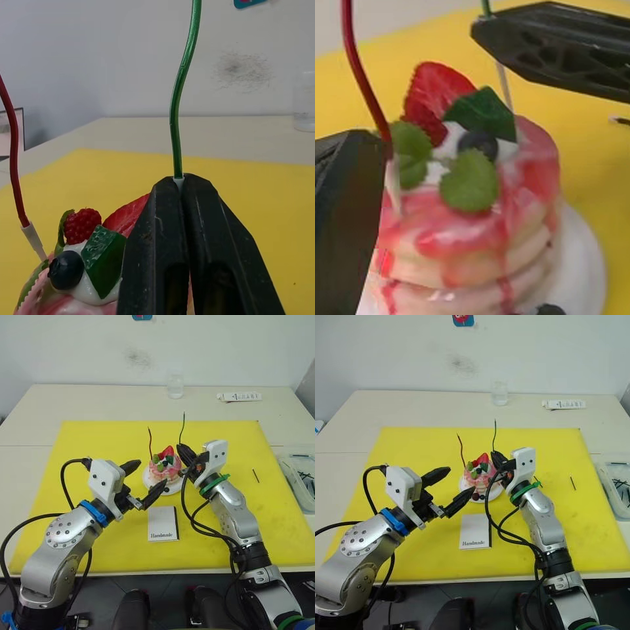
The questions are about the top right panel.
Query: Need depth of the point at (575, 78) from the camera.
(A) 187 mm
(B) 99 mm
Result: (A) 187 mm
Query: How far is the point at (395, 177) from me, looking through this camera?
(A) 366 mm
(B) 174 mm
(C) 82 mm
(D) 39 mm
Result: (B) 174 mm
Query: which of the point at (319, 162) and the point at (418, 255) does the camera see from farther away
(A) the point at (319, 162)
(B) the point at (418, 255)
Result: (B) the point at (418, 255)
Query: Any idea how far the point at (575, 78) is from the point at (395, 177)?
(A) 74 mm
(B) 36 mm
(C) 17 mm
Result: (A) 74 mm
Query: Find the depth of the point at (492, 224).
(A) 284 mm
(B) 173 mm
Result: (B) 173 mm
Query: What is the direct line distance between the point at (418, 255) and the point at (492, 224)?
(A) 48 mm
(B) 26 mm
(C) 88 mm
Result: (B) 26 mm
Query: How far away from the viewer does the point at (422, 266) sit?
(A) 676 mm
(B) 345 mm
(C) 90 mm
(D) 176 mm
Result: (D) 176 mm
